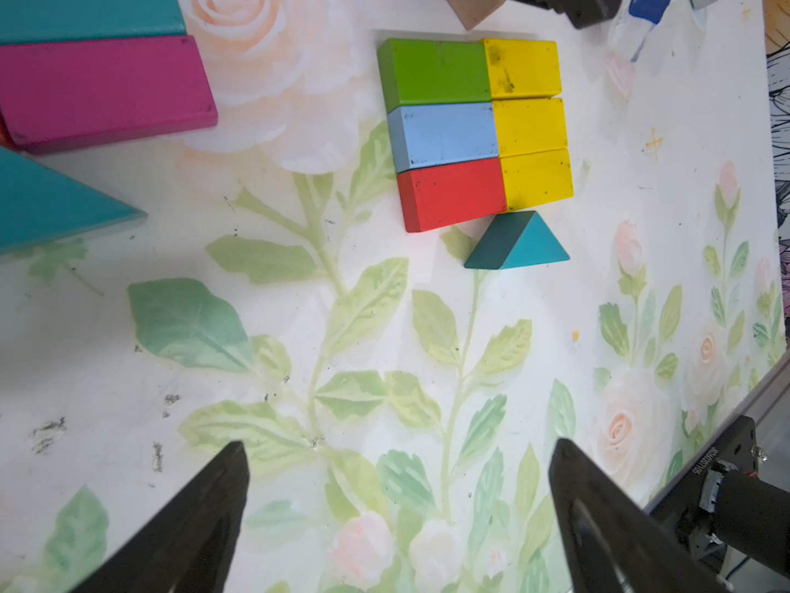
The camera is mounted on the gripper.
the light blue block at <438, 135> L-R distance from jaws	1.8 centimeters to the right
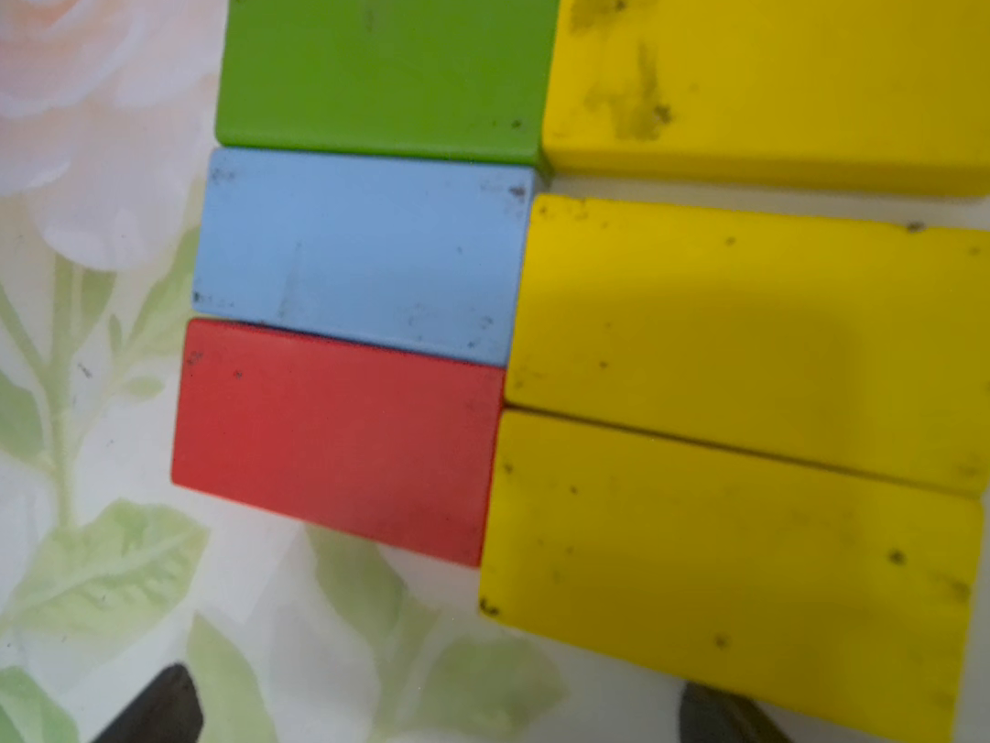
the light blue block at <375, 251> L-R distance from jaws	1.1 centimeters to the left
